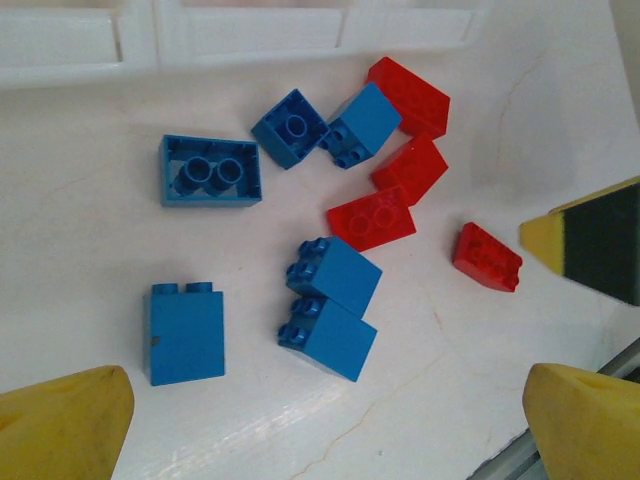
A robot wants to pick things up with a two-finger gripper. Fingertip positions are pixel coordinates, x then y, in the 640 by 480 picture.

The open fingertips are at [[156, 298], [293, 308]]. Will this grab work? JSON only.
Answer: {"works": false, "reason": "finger_hits_object"}

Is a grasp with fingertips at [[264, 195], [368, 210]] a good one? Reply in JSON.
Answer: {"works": false, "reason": "misses"}

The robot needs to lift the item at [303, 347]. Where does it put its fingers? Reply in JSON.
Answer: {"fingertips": [[316, 384], [324, 231]]}

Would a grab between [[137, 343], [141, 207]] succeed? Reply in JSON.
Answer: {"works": false, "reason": "finger_hits_object"}

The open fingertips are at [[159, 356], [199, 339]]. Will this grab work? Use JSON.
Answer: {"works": false, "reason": "too_narrow"}

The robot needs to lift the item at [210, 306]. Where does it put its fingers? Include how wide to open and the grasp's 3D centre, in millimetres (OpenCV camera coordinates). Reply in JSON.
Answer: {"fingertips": [[117, 330], [230, 323]], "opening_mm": 53, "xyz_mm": [-70, 43, 192]}

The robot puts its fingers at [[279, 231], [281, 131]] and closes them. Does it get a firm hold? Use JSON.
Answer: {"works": false, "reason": "misses"}

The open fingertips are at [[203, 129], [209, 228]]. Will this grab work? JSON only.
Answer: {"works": true}

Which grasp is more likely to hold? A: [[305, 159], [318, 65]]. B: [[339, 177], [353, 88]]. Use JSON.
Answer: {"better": "B", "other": "finger_hits_object"}

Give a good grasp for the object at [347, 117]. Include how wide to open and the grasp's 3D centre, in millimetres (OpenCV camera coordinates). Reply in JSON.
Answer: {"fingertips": [[289, 186], [355, 90]], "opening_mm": 89, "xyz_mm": [3, -66, 250]}

